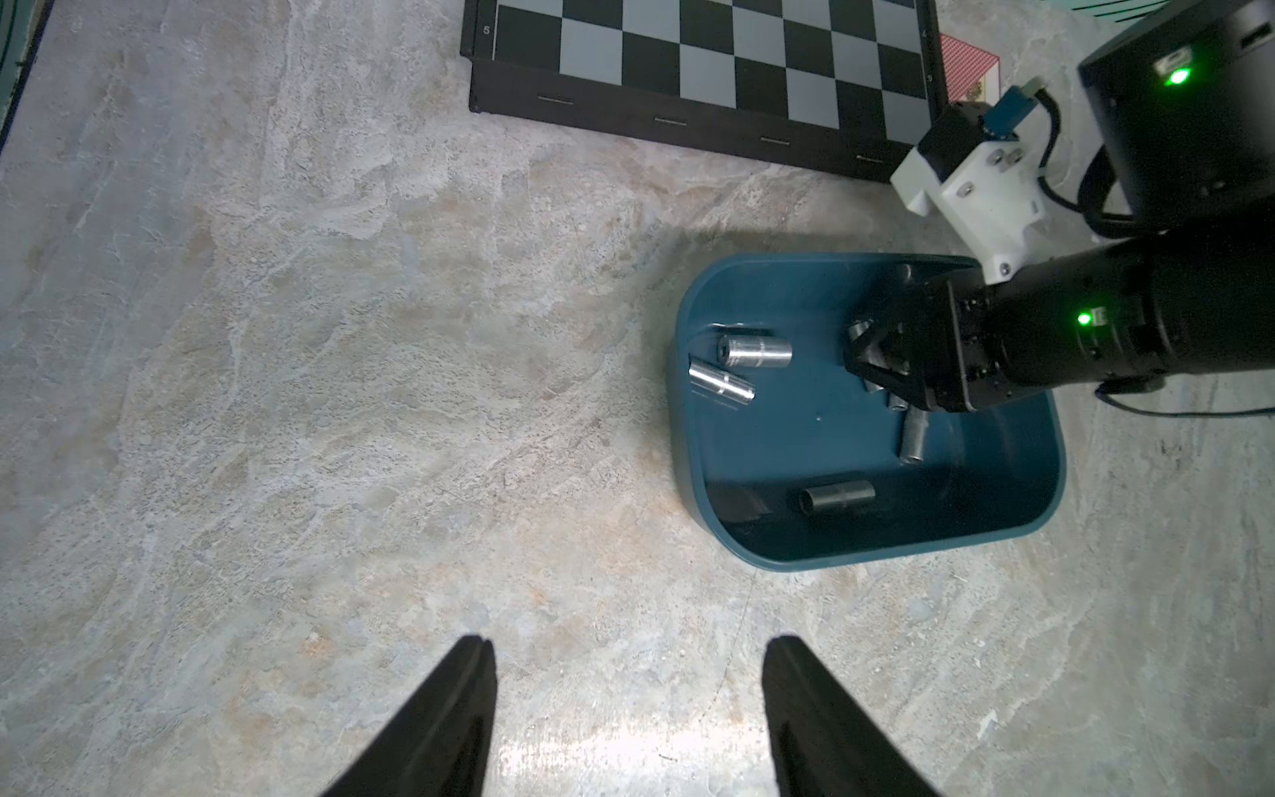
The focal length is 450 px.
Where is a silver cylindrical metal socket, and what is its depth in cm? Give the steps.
Position in the image: (843, 496)
Endpoints: (799, 503), (874, 492)
Span in pixels = sqrt((874 - 799)^2 + (503 - 492)^2) = 76 px
Real span ≈ 5.2 cm
Distance = focal length * real span / span in pixels = 450 * 5.2 / 76 = 30.8 cm
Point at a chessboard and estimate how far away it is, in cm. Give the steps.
Position in the image: (785, 81)
Endpoints: (471, 89), (944, 89)
Span in pixels = 944 - 471 = 473 px
Real span ≈ 35.4 cm
Distance = focal length * real span / span in pixels = 450 * 35.4 / 473 = 33.7 cm
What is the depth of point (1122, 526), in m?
0.348
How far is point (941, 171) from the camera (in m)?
0.243
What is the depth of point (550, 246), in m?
0.301
